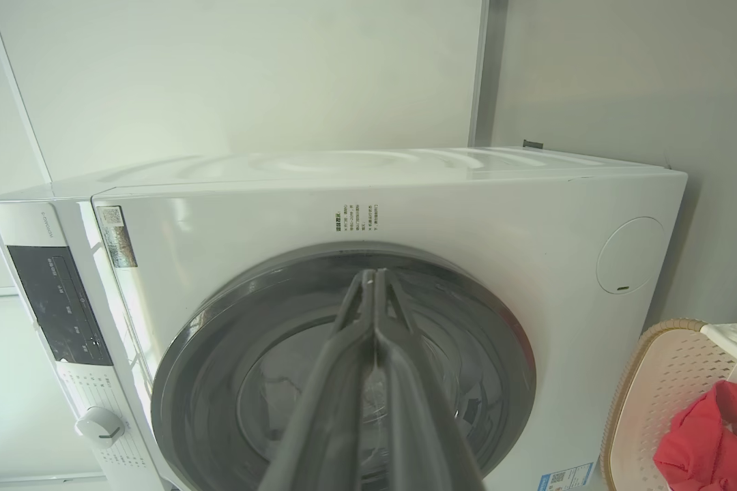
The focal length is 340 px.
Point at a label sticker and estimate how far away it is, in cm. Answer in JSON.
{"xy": [357, 215], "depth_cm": 39.3}
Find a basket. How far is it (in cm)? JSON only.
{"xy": [694, 353], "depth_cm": 38.7}
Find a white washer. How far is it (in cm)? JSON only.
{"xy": [545, 224], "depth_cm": 43.4}
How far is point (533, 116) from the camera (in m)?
0.82
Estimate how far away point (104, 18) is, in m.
0.76
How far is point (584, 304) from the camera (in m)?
0.49
